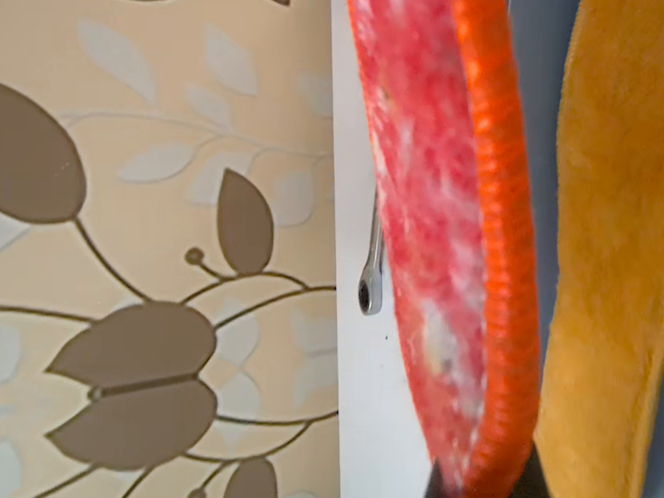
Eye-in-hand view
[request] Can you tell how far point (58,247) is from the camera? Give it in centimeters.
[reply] 56.6cm
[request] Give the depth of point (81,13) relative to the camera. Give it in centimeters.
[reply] 55.3cm
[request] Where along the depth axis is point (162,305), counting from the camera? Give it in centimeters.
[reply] 59.4cm
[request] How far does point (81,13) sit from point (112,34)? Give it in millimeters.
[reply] 29mm
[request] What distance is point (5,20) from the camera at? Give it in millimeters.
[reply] 539mm
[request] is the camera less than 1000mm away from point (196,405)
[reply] yes
